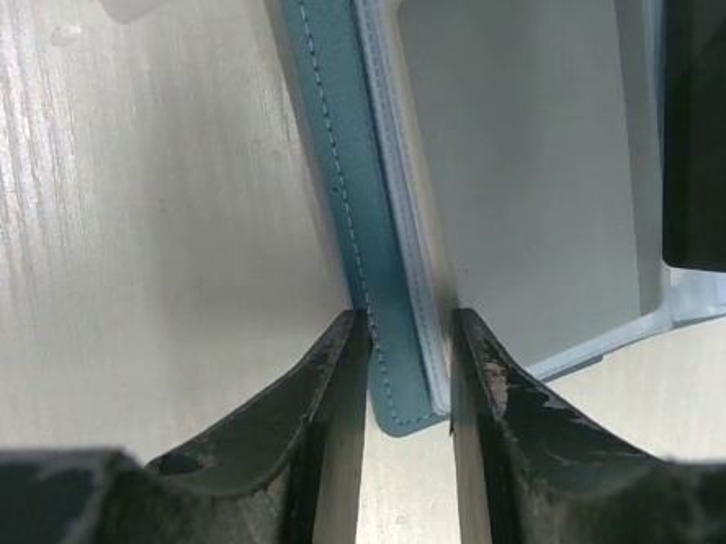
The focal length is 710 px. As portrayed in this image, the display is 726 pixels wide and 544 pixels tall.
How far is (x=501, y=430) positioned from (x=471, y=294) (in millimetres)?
72

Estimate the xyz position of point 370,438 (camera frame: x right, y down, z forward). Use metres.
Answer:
(0.002, 0.038, 0.165)

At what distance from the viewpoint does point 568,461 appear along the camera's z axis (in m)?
0.072

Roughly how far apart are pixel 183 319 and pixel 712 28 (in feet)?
0.398

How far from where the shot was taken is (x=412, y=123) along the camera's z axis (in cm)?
13.7

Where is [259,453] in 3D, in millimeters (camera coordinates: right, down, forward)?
(-11, 19, 78)

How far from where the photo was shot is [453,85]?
0.450 ft

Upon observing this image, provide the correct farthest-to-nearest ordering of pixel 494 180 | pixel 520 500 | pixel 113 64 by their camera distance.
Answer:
pixel 494 180, pixel 113 64, pixel 520 500

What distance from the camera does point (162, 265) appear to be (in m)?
0.139

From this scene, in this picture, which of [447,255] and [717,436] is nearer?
[447,255]

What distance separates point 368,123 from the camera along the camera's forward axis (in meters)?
0.136

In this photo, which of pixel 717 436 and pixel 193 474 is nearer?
pixel 193 474

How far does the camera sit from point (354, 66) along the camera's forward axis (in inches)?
5.18

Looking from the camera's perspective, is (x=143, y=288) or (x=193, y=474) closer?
(x=193, y=474)

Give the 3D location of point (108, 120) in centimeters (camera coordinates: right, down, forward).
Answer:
(-4.5, -2.7, 12.8)

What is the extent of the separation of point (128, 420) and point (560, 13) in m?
0.120

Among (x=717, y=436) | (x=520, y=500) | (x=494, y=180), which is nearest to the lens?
(x=520, y=500)

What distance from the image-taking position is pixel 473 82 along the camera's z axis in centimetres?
13.8

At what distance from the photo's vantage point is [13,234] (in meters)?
0.130

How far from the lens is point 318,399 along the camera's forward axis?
0.095m

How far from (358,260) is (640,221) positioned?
0.067 metres

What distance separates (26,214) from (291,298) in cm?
5.1
